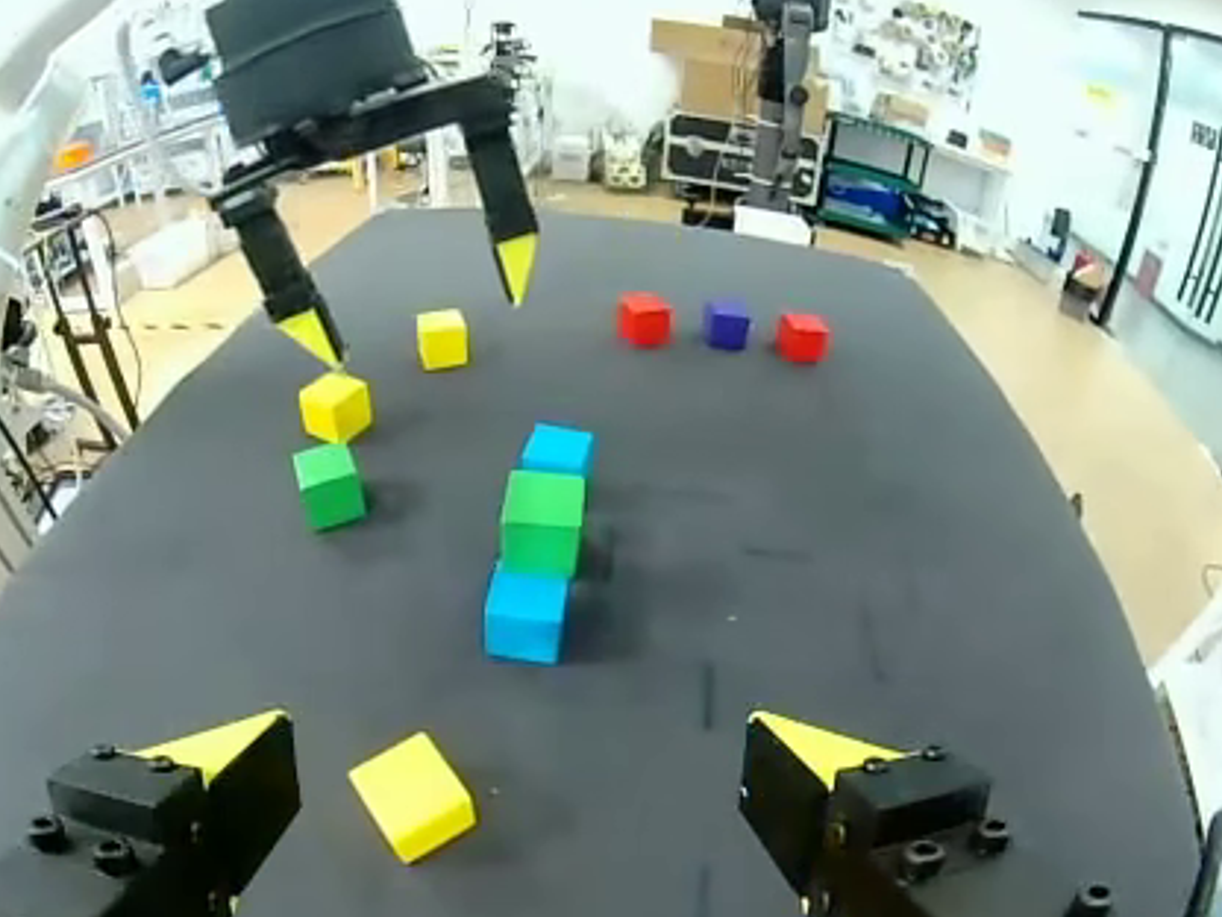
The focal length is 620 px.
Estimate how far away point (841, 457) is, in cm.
36.3
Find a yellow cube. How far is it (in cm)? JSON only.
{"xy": [415, 797], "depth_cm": 17.9}
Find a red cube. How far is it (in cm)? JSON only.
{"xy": [644, 313], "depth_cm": 43.4}
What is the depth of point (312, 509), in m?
0.296
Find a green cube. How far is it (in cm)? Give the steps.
Position in the image: (544, 504)
Edge pixels: (537, 575), (547, 473)
Size in pixels = sqrt((547 - 537)^2 + (575 - 473)^2) = 102 px
True size ≈ 4.1 cm
Depth = focal length * true size / size in pixels = 620 * 4.1 / 102 = 24.9 cm
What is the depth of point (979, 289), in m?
2.831
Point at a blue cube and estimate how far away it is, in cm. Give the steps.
Position in the image: (527, 606)
Edge pixels: (485, 611), (563, 622)
Size in pixels = sqrt((563 - 485)^2 + (622 - 611)^2) = 79 px
True size ≈ 3.0 cm
Depth = focal length * true size / size in pixels = 620 * 3.0 / 79 = 23.5 cm
